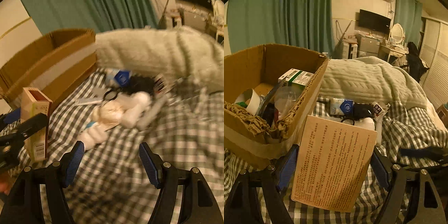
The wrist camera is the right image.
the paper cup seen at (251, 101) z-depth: 16.9 centimetres
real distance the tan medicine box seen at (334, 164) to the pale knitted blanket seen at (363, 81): 31.5 centimetres
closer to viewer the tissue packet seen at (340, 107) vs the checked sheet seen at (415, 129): the checked sheet
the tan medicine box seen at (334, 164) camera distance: 8.9 centimetres
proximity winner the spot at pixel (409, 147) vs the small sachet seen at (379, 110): the spot at pixel (409, 147)
